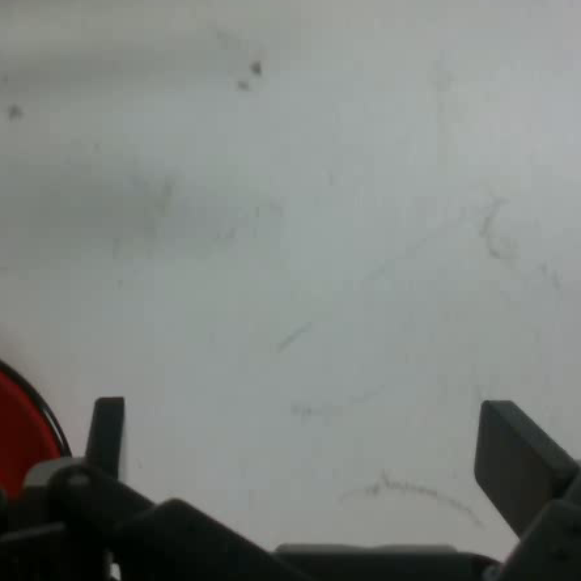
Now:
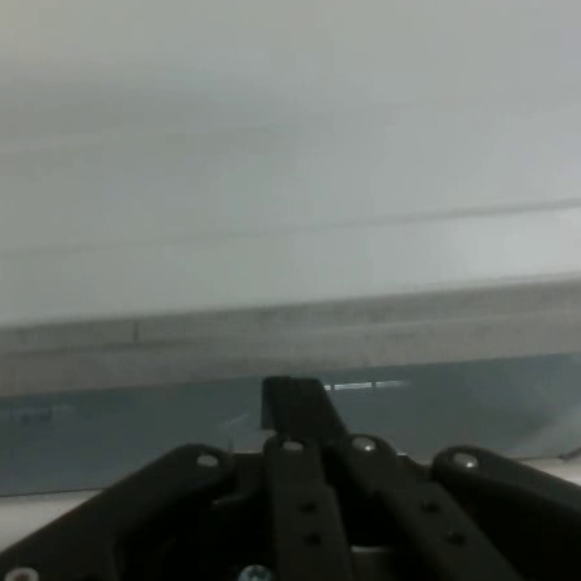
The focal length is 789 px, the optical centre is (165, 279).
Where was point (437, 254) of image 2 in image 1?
out of view
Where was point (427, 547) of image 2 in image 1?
on the gripper
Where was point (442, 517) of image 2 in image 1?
on the gripper
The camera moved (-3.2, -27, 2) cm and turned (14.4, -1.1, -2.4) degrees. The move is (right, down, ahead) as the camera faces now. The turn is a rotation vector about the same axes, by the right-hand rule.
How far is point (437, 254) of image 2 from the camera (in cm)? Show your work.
Same point in image 1: out of view, so can't triangulate
Depth ≈ 19.6 cm
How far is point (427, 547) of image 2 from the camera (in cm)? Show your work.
Same point in image 1: it moves with the camera, so can't triangulate
Depth ≈ 10.1 cm
